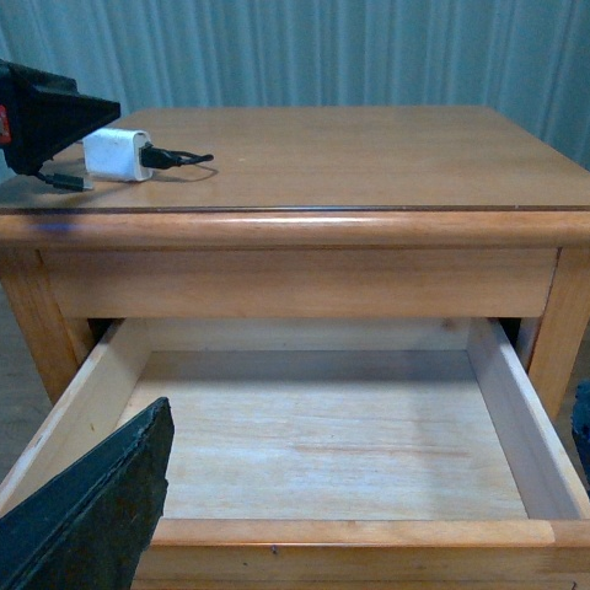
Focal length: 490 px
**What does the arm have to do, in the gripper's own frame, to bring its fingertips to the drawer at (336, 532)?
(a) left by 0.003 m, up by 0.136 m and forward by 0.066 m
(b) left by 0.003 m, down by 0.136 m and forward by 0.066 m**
b

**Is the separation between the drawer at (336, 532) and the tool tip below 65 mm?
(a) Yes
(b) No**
b

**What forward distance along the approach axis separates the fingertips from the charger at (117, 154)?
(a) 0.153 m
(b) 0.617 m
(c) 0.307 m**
c

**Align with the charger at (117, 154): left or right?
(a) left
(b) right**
a

